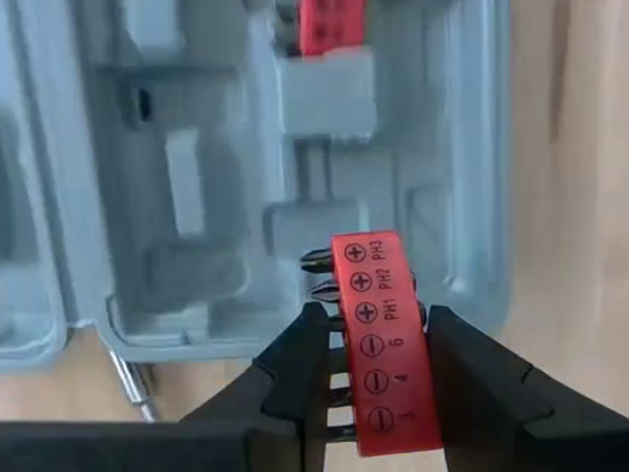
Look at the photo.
Quick one: depth of point [245, 259], in centimetres? Answer in a sentence.
In this image, the depth of point [245, 259] is roughly 15.6 centimeters.
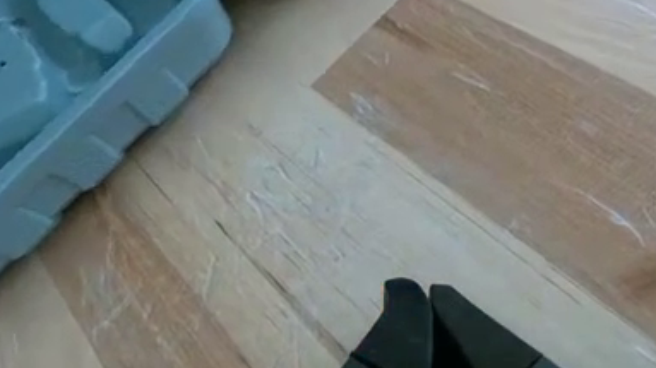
Quick one: depth of point [386, 52], in centimetres? Answer in a sentence.
In this image, the depth of point [386, 52] is roughly 15.0 centimeters.
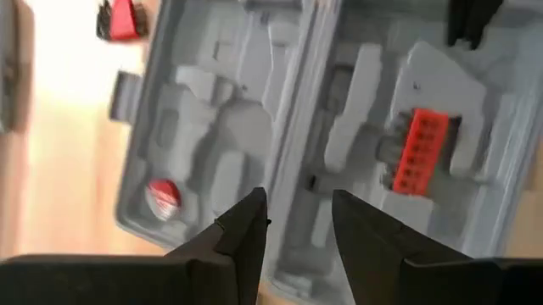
Quick one: depth of point [317, 89], in centimetres? Answer in a sentence.
In this image, the depth of point [317, 89] is roughly 16.9 centimeters.
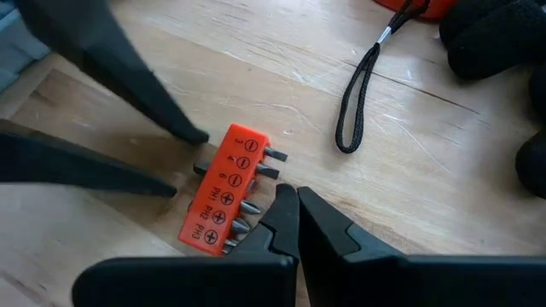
Quick one: depth of point [159, 23], in centimetres? Answer in a sentence.
In this image, the depth of point [159, 23] is roughly 15.1 centimeters.
